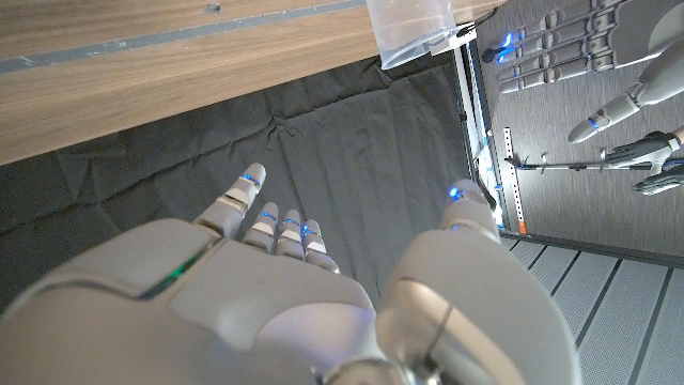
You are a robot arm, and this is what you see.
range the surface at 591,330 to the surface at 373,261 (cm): 130.2
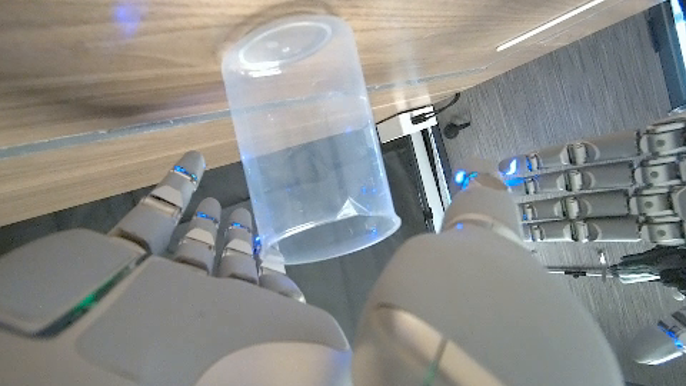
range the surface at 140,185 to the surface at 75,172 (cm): 17.3
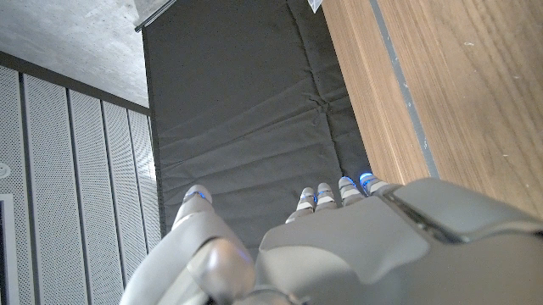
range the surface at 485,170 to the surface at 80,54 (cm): 174.2
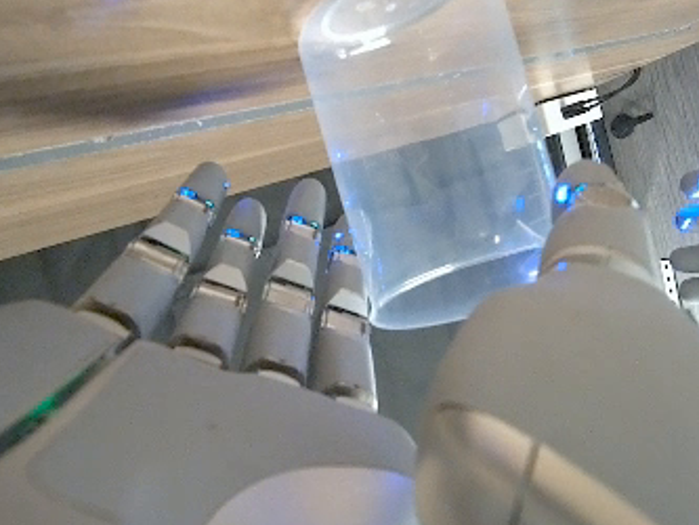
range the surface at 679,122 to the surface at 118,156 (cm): 182.9
